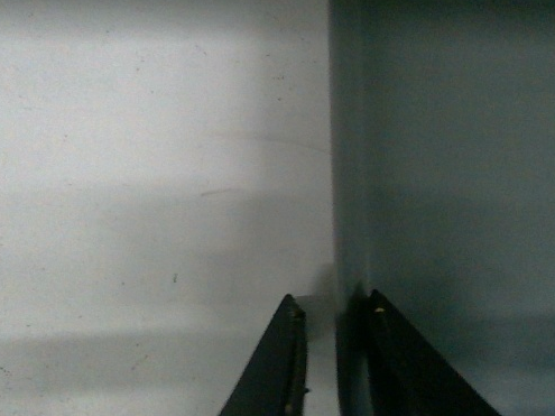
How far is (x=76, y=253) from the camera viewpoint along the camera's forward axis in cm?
10.3

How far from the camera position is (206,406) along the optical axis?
0.337 ft

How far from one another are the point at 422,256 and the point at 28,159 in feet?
0.30

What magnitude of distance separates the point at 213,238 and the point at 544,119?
0.08m

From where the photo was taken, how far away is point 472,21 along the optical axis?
0.11 metres

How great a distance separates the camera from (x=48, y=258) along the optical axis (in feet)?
0.34

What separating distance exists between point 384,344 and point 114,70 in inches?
3.31

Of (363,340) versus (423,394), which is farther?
(363,340)

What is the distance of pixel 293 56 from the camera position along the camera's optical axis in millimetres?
107

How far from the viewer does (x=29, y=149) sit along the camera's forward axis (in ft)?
0.34

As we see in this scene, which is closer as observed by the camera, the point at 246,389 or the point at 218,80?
the point at 246,389

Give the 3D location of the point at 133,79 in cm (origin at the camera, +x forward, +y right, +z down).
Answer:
(10.5, -3.3, -3.0)

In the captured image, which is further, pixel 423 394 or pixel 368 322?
pixel 368 322

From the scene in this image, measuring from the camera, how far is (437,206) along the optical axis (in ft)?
0.34

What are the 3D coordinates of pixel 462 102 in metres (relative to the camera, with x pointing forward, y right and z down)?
(0.106, 0.044, -0.025)

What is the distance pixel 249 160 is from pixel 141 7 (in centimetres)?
4.4

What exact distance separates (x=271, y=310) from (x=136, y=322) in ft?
0.10

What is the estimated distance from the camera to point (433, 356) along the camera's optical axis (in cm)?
7.6

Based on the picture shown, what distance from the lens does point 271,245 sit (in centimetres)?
10.4

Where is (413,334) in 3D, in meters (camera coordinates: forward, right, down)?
(0.081, 0.025, 0.023)

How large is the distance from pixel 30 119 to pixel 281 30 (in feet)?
0.20
